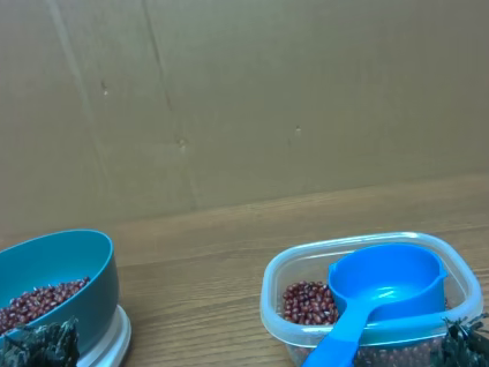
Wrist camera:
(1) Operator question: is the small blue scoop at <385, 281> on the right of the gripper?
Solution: Yep.
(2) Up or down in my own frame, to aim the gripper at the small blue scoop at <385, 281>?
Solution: down
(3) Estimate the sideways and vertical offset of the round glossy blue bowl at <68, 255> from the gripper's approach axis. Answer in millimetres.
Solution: left by 209, down by 144
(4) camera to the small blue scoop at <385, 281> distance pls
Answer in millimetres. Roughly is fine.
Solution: 335
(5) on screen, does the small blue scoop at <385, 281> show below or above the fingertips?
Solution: Above.
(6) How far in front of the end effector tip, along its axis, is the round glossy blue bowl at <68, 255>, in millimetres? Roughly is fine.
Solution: 270
